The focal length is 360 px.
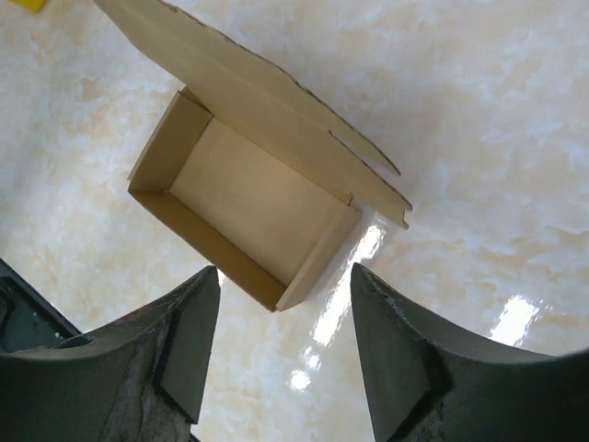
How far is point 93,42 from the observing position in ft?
1.38

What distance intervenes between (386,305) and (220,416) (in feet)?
0.94

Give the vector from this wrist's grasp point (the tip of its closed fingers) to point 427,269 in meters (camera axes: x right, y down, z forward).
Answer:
(0.104, 0.014, 0.123)

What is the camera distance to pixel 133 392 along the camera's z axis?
67 mm

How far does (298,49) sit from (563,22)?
200mm

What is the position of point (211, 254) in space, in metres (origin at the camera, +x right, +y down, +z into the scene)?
(-0.068, 0.025, 0.294)

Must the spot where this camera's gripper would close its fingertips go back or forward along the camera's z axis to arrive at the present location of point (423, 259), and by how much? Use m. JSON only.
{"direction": "forward", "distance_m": 0.124}

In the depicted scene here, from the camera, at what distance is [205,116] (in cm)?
34.1

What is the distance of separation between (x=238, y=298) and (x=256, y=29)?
10.02 inches

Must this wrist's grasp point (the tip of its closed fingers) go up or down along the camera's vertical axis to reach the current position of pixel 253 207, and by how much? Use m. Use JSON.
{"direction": "up", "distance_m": 0.035}

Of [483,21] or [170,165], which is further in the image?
[170,165]

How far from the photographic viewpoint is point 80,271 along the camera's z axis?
0.40 m

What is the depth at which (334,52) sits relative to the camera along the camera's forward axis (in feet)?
1.02

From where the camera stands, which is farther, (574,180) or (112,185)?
(112,185)

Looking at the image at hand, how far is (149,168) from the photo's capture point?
0.32 m

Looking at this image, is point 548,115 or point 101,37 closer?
point 548,115

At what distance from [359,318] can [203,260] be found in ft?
0.78

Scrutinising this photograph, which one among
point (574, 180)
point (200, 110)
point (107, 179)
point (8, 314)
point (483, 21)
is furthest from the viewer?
point (8, 314)

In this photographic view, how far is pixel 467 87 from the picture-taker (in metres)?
0.27

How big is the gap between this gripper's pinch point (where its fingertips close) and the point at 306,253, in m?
0.16

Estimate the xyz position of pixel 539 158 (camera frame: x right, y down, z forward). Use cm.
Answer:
(17.2, -4.6, 25.0)

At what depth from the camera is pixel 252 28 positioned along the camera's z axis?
0.34 m

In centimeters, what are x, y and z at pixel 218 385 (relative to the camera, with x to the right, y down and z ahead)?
(-6.9, 14.8, 32.8)

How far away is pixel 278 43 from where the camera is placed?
1.088 feet

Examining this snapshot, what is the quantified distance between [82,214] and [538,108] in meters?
0.45

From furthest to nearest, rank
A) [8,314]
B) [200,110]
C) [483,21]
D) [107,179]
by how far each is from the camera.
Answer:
[8,314], [107,179], [200,110], [483,21]

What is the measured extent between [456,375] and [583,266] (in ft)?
0.80
